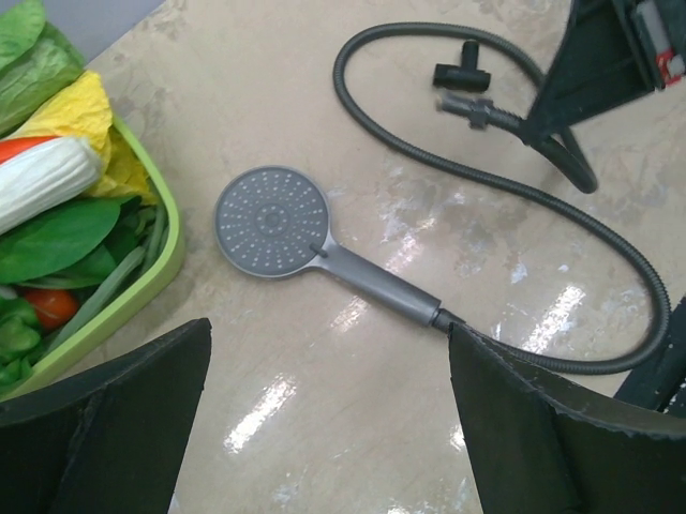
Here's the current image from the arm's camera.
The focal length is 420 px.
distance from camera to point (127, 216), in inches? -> I'd estimate 16.2 inches.
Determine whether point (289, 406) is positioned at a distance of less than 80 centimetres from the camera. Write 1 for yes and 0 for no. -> 1
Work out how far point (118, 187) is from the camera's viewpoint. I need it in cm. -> About 38.3 centimetres from the camera.
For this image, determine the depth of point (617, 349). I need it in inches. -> Its depth is about 16.1 inches.
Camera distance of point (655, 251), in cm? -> Its depth is about 43.4 centimetres.
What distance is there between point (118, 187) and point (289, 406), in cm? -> Best guess: 26.1 centimetres.
